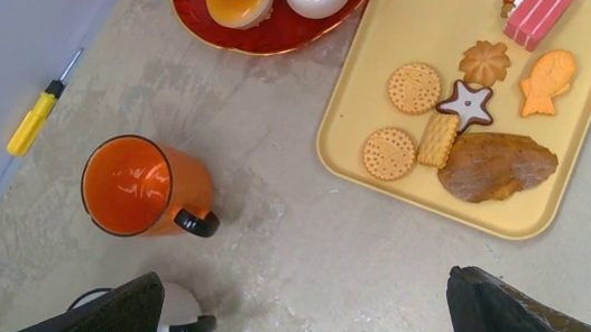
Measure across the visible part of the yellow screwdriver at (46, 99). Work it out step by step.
True size ≈ 14.0 cm
Opposite edges: (12, 155), (78, 49)
Size in the image = √((78 − 12)² + (155 − 49)²) = 125 px
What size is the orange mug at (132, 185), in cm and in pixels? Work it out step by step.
True size ≈ 11.4 cm
Opposite edges: (82, 185), (213, 186)
Size in the image = √((213 − 82)² + (186 − 185)²) = 131 px
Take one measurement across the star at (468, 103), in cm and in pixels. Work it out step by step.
True size ≈ 4.5 cm
Opposite edges: (453, 88), (488, 124)
Size in the image = √((488 − 453)² + (124 − 88)²) = 50 px
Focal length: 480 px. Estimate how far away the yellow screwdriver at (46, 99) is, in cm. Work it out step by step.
Distance = focal length × true size ÷ size in the image = 480 × 14.0 ÷ 125 = 53.8 cm
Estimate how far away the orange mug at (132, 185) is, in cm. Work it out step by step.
Distance = focal length × true size ÷ size in the image = 480 × 11.4 ÷ 131 = 41.8 cm
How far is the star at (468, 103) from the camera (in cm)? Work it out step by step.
Distance = focal length × true size ÷ size in the image = 480 × 4.5 ÷ 50 = 43.2 cm
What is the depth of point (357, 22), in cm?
46.7
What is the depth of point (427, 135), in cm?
43.2
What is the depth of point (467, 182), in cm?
41.2
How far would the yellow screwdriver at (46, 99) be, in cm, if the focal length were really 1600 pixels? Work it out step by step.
Distance = focal length × true size ÷ size in the image = 1600 × 14.0 ÷ 125 = 179.2 cm
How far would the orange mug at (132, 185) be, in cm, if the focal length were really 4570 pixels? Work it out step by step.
Distance = focal length × true size ÷ size in the image = 4570 × 11.4 ÷ 131 = 397.7 cm
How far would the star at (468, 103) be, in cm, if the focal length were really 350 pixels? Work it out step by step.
Distance = focal length × true size ÷ size in the image = 350 × 4.5 ÷ 50 = 31.5 cm
